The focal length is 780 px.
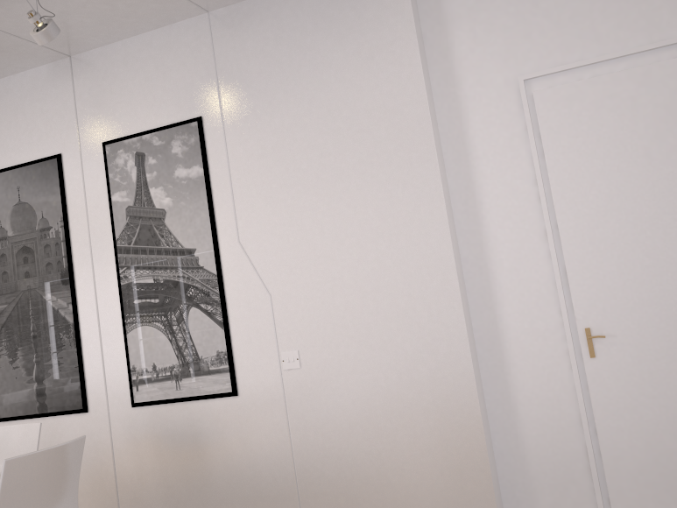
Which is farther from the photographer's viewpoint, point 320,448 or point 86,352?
point 86,352

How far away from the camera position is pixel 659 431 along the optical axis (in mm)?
4106

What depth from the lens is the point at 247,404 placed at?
15.7 feet

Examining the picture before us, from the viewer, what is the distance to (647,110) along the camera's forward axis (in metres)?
4.13

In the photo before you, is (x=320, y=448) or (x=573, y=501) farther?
(x=320, y=448)

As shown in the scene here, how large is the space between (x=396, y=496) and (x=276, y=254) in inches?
61.1

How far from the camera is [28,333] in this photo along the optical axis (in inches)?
212

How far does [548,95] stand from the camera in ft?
14.2

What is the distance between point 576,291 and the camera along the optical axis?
14.0ft

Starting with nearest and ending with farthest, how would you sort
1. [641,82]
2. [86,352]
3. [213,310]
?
1. [641,82]
2. [213,310]
3. [86,352]

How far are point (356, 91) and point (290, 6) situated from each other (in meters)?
0.72

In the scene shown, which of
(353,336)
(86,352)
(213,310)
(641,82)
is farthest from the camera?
(86,352)

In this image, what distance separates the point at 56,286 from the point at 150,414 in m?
1.12

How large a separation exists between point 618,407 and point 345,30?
103 inches

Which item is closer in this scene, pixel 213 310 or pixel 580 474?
pixel 580 474

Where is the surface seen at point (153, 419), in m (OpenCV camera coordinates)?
(-1.19, 1.06, 5.03)

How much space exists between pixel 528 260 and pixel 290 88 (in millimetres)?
1751

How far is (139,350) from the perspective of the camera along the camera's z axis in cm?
506

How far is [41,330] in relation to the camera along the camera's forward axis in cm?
535

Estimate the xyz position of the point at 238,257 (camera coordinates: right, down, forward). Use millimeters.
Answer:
(-623, 24, 4835)

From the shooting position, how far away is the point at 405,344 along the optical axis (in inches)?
175

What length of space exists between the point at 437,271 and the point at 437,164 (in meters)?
0.61

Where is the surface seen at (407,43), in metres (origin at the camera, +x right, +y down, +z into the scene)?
(0.40, -1.22, 4.46)
